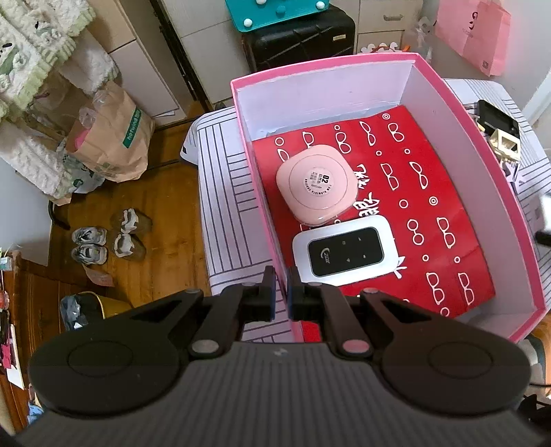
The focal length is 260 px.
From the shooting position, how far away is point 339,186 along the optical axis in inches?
9.63

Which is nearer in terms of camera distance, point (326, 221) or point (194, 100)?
point (326, 221)

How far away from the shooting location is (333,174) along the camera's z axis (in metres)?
0.25

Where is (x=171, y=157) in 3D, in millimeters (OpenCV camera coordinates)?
(-506, -261, 1135)

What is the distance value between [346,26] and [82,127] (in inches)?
39.47

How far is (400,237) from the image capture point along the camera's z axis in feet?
0.78

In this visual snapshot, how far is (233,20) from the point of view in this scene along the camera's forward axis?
575mm

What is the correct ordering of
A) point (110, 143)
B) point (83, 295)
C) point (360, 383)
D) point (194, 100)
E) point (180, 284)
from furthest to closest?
point (194, 100)
point (180, 284)
point (110, 143)
point (83, 295)
point (360, 383)

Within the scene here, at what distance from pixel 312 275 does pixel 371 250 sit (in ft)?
0.20

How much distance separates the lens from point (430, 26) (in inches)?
29.73

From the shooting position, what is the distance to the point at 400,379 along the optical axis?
4.5cm

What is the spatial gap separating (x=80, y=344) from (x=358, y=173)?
27.7 cm

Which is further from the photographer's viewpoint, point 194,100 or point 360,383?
point 194,100

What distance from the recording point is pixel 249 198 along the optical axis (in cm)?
29.0

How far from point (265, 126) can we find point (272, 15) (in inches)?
22.88

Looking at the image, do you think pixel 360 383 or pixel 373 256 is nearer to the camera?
pixel 360 383

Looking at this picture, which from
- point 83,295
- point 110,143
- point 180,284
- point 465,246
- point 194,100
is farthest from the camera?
point 194,100

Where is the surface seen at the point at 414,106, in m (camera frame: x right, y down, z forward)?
(0.165, -0.129, 0.262)

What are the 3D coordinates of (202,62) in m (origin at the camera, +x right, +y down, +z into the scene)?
(-0.295, -0.584, 0.849)

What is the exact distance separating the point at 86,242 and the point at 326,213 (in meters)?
1.21

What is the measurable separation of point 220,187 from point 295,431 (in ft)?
0.93

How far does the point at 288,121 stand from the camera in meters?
0.28

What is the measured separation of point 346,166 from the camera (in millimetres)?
250
